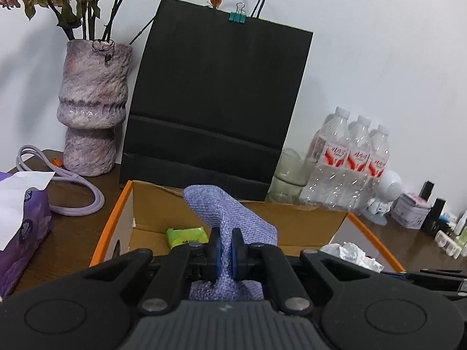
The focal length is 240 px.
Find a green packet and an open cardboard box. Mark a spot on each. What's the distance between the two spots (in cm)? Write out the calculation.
Green packet: at (187, 236), depth: about 28.8 cm
Open cardboard box: at (111, 225), depth: about 19.3 cm
Offset in the image plane: about 6.2 cm
Depth offset = 28.8 - 19.3 = 9.5 cm
Straight-line distance = sqrt(offset in the image plane^2 + depth offset^2) = sqrt(6.2^2 + 9.5^2) = 11.3 cm
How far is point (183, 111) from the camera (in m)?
0.364
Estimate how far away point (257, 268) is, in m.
0.094
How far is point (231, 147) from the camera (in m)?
0.385
